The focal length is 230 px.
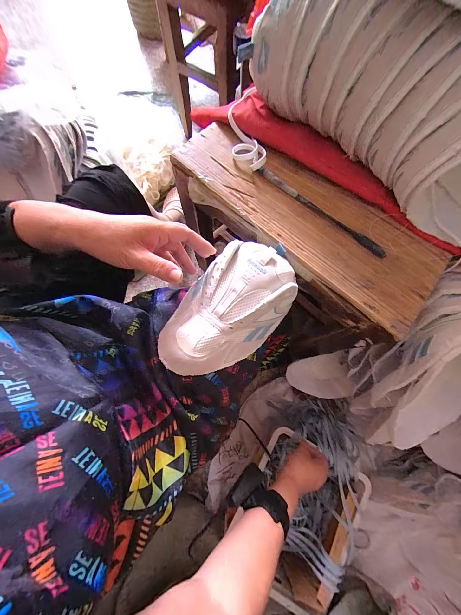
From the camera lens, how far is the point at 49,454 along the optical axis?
157mm

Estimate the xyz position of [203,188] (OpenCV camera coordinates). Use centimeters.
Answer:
(-4.3, -18.4, 36.4)

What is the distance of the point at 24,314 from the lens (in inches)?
12.51

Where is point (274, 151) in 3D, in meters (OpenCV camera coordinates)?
(0.069, -0.242, 0.364)

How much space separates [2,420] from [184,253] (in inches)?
10.17

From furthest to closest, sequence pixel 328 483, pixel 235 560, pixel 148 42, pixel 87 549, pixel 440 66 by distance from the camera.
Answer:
pixel 148 42 > pixel 328 483 > pixel 235 560 > pixel 440 66 > pixel 87 549

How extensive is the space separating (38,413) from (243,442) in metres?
0.612

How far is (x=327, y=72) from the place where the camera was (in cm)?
29.7

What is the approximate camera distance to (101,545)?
157mm

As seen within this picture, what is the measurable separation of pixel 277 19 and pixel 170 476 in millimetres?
593

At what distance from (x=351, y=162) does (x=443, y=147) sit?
0.403ft

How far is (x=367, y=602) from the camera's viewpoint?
50.4cm

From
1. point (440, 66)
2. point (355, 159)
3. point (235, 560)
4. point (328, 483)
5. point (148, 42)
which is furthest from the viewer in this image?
point (148, 42)

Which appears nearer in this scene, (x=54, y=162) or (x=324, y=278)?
(x=324, y=278)

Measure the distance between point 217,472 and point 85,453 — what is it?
23.28 inches

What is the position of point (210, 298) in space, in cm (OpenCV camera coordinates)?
(-2.7, -1.2, 31.6)

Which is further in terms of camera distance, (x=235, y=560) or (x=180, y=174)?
(x=180, y=174)

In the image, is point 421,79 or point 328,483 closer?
point 421,79

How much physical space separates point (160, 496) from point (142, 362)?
5.98 inches

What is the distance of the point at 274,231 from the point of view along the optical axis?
1.116ft

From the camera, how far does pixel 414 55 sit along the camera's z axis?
0.251 metres

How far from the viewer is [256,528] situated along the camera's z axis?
32.9cm

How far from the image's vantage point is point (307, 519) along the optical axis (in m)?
0.556
